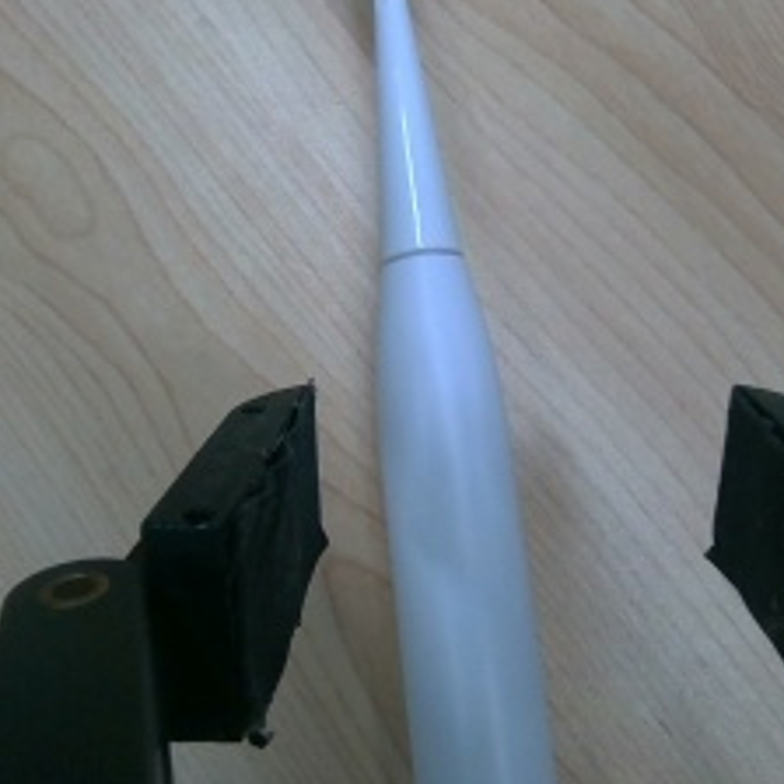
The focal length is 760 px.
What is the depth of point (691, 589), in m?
0.16
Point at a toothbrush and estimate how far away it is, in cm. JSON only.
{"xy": [470, 649], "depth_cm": 13.0}
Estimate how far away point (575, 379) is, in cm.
15.9
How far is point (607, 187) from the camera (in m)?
0.16
